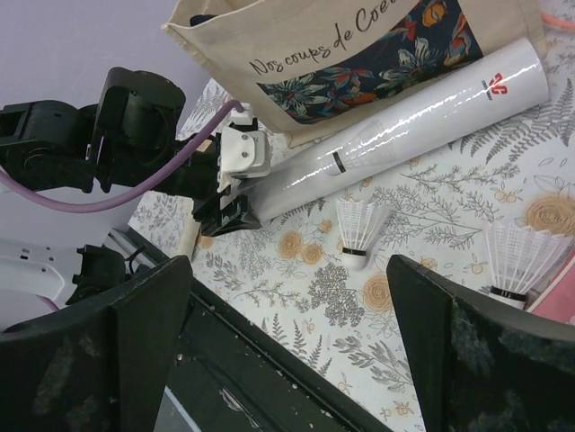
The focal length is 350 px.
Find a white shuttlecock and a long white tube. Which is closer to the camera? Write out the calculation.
White shuttlecock: pixel (362, 220), depth ≈ 38.2 cm
Long white tube: pixel (504, 83), depth ≈ 33.0 cm
Compare the depths: 33.0 < 38.2
Closer to the camera: long white tube
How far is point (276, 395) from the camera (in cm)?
40.0
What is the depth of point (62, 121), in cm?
31.9
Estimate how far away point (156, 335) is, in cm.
11.4
